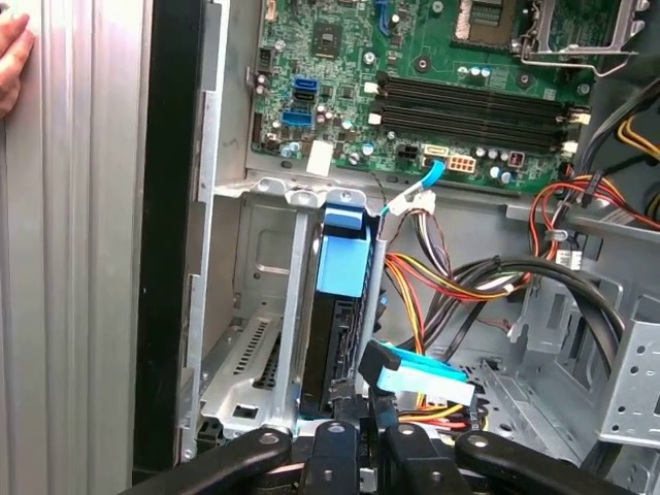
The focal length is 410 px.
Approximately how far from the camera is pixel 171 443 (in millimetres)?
189

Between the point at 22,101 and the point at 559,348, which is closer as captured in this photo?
the point at 559,348

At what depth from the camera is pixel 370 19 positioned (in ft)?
0.959

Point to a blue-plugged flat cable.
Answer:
(422,378)

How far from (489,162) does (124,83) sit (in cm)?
29.4

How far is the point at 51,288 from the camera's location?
0.360 meters

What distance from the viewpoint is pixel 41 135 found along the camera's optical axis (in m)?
0.333

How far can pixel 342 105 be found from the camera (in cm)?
30.4

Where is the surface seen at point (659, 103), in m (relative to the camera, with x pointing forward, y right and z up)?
(0.304, 0.249, 0.112)

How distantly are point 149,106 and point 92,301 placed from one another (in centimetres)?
26.8

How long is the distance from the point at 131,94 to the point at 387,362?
0.966ft

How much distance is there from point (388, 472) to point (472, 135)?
26.0cm

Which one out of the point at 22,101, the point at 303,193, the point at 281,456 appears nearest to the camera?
the point at 281,456

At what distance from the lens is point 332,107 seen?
0.997ft

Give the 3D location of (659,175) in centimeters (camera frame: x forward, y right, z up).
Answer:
(31.5, 25.8, 6.0)

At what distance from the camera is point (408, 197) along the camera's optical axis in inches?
10.49

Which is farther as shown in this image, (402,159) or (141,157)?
(141,157)

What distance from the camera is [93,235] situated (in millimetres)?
349

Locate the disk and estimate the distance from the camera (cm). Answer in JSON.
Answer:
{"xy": [332, 330], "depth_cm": 19.6}
